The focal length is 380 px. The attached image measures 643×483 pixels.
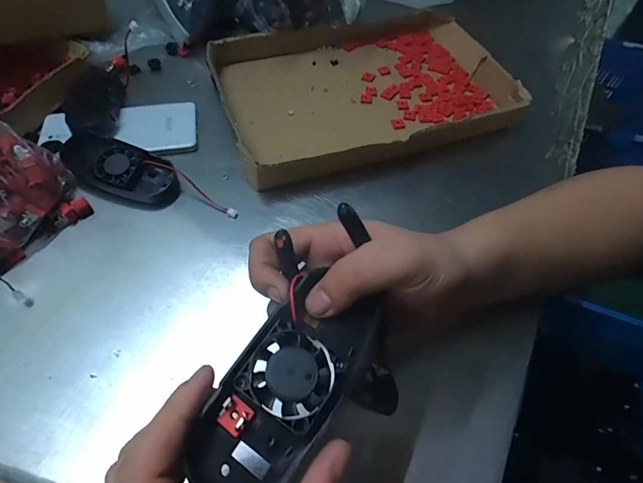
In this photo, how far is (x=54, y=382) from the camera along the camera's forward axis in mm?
267

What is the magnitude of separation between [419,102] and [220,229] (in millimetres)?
279

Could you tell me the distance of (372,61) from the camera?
1.635ft

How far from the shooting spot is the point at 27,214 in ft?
1.048

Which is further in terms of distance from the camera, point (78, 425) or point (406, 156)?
point (406, 156)

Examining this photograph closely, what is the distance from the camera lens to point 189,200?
361 millimetres

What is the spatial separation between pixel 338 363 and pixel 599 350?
114.4 cm

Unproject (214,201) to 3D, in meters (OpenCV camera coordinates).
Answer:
(-0.103, -0.038, 0.361)

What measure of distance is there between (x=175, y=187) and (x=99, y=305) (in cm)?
12.9

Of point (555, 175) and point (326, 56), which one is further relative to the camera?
point (326, 56)

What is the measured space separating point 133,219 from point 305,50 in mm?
323

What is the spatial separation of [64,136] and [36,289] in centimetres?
17.6

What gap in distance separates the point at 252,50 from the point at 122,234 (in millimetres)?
290

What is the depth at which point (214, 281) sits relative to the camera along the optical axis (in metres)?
0.318

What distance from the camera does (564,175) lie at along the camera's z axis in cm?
41.3

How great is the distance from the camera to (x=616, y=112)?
135.3cm

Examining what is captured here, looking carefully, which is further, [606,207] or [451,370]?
[451,370]

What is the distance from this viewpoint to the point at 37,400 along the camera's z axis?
0.258m

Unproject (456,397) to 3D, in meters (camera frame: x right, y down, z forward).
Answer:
(0.120, 0.139, 0.343)

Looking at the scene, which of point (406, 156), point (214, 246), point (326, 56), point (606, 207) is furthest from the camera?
point (326, 56)

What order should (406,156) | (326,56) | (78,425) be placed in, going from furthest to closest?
(326,56)
(406,156)
(78,425)

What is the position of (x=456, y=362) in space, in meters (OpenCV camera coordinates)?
(0.121, 0.108, 0.345)

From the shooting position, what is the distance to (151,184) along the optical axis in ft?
1.202
